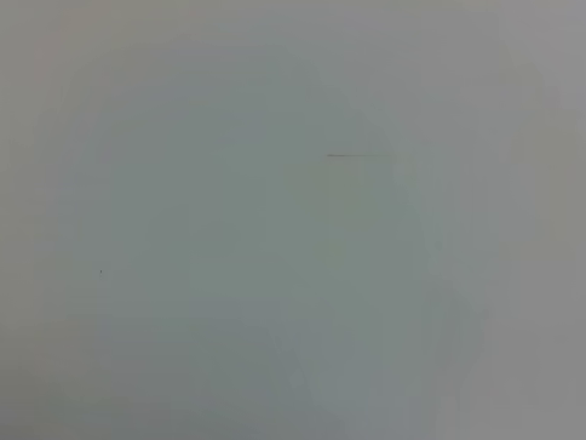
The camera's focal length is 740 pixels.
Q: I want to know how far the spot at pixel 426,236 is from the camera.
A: approx. 432 millimetres
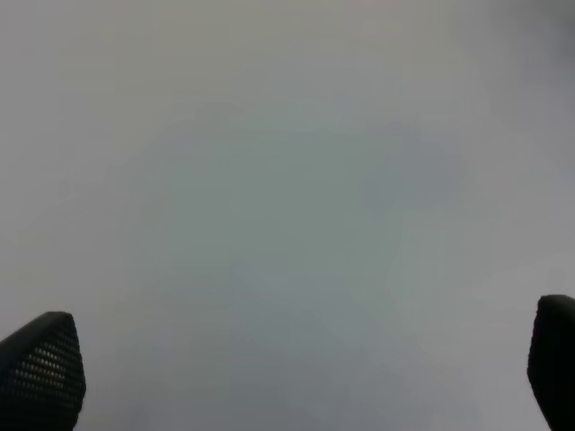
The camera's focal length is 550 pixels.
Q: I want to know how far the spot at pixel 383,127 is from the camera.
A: approx. 412 millimetres
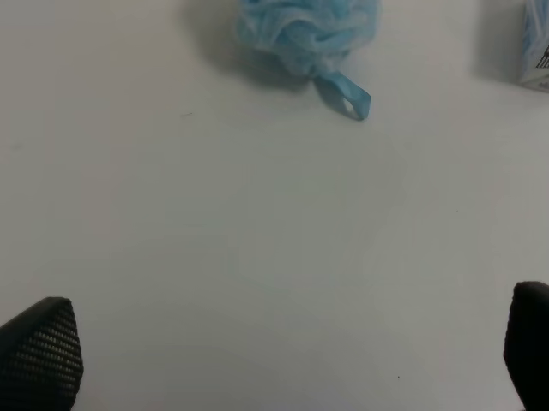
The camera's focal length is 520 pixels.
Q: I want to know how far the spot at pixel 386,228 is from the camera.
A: approx. 416 millimetres
